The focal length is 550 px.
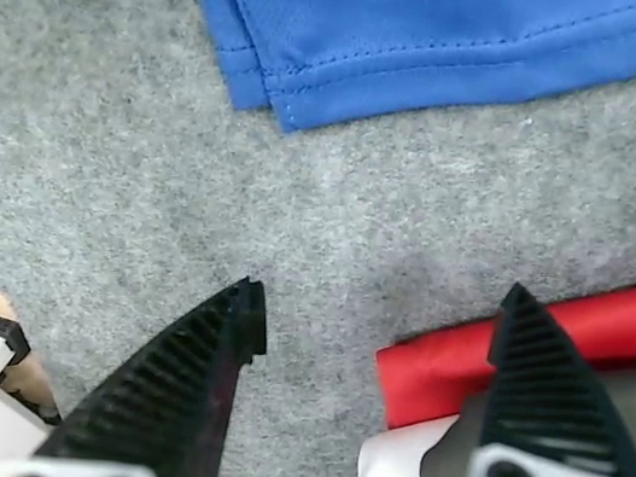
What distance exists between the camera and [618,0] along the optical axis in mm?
131

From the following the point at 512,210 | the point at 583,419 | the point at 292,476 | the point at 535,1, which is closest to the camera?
the point at 583,419

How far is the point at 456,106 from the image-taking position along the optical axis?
15.0 cm

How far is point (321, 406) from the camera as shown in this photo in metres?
0.22

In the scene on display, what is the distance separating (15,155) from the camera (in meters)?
0.17

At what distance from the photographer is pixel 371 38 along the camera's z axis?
0.14 metres

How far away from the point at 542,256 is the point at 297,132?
3.33 inches

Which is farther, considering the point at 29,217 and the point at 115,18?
the point at 29,217

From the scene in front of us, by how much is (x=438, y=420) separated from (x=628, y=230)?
81 millimetres

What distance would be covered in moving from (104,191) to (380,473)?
0.12m

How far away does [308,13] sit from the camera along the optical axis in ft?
0.45

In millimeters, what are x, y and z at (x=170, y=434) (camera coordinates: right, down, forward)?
(-23, 31, 86)

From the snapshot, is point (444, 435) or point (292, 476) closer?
point (444, 435)

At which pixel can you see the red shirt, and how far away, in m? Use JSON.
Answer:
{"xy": [595, 338], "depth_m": 0.171}

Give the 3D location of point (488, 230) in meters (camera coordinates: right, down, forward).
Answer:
(0.052, -0.003, 0.169)

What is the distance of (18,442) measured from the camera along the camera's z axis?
0.21m

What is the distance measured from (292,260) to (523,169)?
76mm

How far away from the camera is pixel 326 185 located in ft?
0.54
